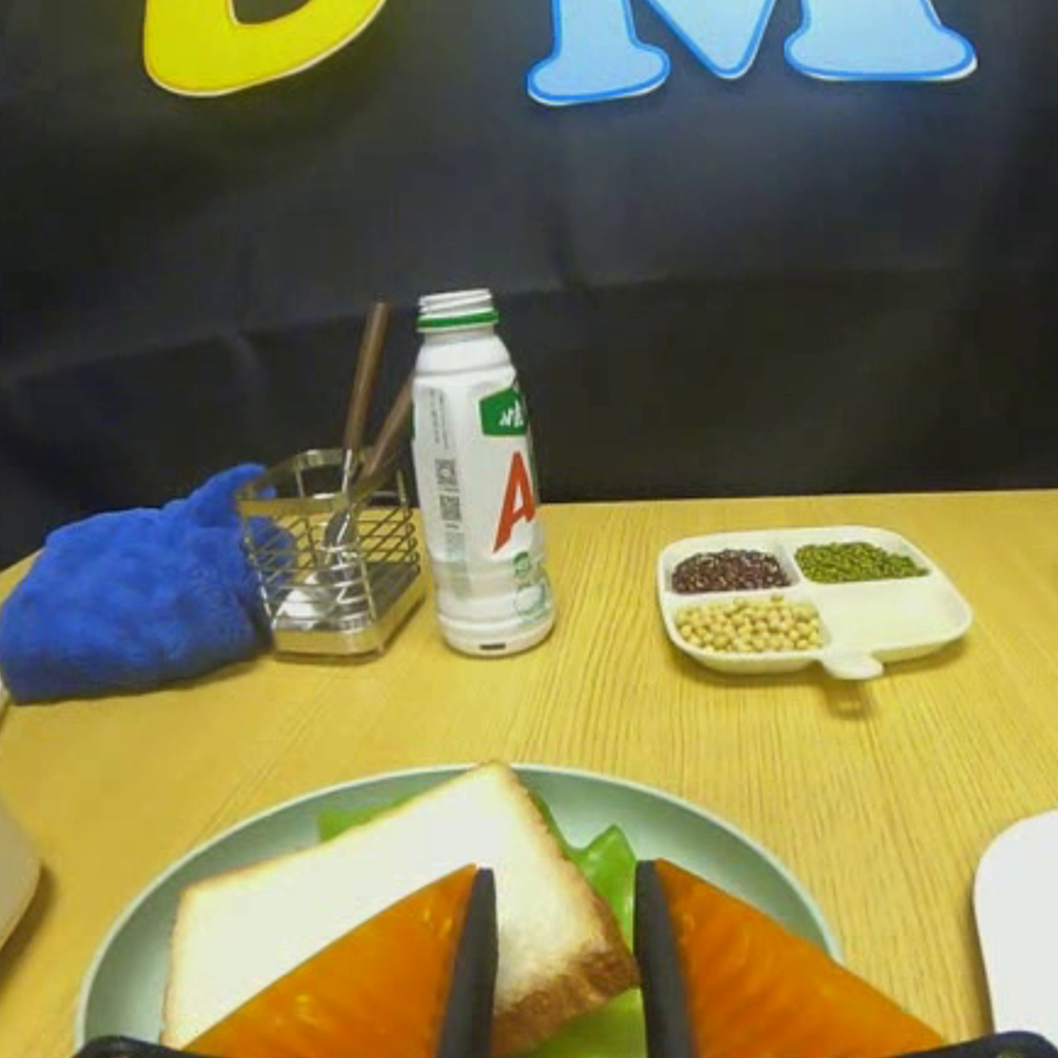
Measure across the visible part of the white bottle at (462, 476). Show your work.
True size ≈ 6.1 cm
Edges: (414, 483), (532, 467)
Apparent size = √((532 - 414)² + (483 - 467)²) = 119 px
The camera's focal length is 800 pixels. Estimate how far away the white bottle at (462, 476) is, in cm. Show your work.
Distance from the camera = focal length × true size / apparent size = 800 × 6.1 / 119 = 41.0 cm
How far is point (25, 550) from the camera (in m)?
0.823
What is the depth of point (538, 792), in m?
0.267
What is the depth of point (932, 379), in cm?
59.0
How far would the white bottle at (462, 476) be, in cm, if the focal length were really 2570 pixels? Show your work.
Distance from the camera = focal length × true size / apparent size = 2570 × 6.1 / 119 = 131.7 cm
